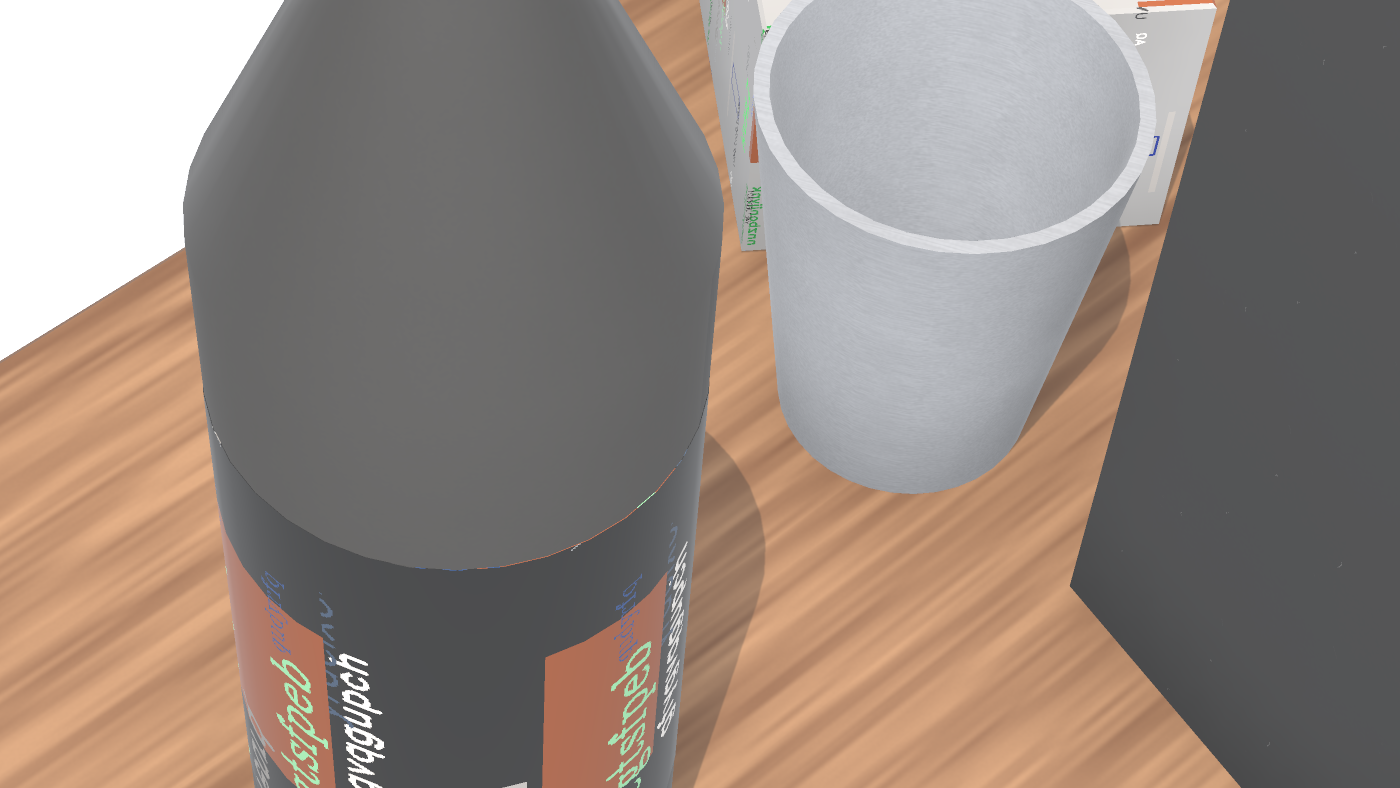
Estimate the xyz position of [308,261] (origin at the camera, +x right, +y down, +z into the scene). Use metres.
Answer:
(-0.051, -0.017, 0.413)

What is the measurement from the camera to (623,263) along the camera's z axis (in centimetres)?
41.9

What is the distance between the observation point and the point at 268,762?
0.528m

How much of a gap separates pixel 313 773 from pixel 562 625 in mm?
67

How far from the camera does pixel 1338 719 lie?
56.3 centimetres

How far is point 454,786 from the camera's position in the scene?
500mm

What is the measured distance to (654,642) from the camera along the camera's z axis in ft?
1.630

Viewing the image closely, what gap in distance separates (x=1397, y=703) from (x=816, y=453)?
146 mm

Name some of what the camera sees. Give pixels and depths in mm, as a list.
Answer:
- cup (939, 159): 641 mm

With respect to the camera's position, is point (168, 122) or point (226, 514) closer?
point (226, 514)

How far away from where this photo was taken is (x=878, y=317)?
0.586m

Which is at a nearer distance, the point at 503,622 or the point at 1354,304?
the point at 503,622

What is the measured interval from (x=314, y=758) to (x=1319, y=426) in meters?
0.175

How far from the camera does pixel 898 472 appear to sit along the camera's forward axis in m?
0.635

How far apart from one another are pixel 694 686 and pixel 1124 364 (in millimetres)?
123

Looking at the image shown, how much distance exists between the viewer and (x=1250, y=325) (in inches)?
20.88

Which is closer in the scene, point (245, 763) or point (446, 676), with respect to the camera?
point (446, 676)

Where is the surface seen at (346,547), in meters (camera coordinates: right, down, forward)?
(-0.051, 0.022, 0.449)
